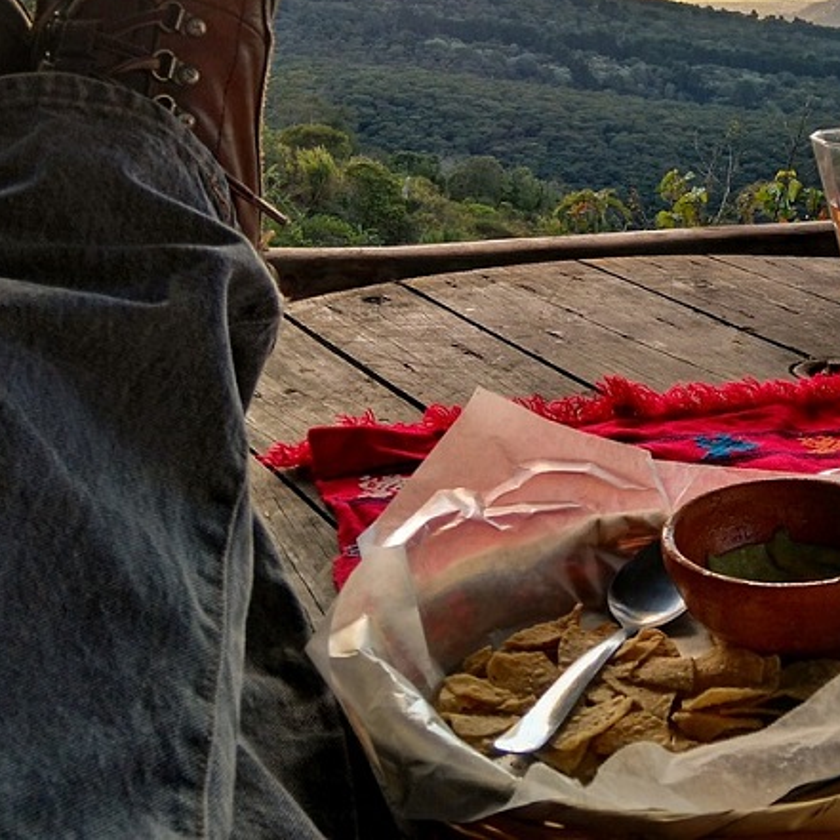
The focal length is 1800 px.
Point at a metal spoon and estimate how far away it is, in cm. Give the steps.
Location: (633, 614)
Opposite edges: (515, 751), (665, 566)
Size in the image = √((665 - 515)² + (751 - 566)²) = 238 px
Actual size ≈ 10.1 cm
Distance from the camera = focal length × actual size / size in the image = 1800 × 10.1 / 238 = 76.4 cm
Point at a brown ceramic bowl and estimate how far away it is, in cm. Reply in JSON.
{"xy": [791, 600], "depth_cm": 69.7}
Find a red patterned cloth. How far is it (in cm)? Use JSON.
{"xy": [698, 427], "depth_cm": 113.9}
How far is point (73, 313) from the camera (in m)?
0.815
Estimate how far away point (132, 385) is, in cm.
80.2
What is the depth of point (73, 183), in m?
0.904
